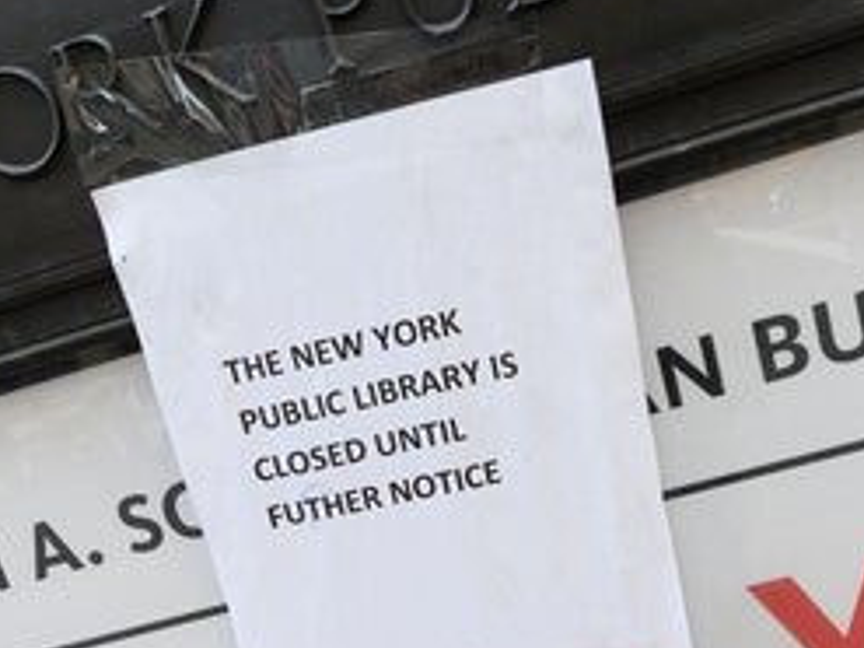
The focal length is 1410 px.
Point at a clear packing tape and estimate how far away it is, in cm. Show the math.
Position in the image: (267, 92)
Edge pixels: (71, 127), (536, 43)
Apparent size = sqrt((536 - 71)^2 + (127 - 43)^2) = 473 px
Real size: about 20.6 cm
Distance from the camera = focal length * real size / apparent size = 1410 * 20.6 / 473 = 61.4 cm
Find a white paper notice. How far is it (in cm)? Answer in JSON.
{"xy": [411, 401], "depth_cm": 64.4}
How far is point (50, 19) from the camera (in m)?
0.613
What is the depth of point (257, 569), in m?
0.673
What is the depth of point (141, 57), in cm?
61.1
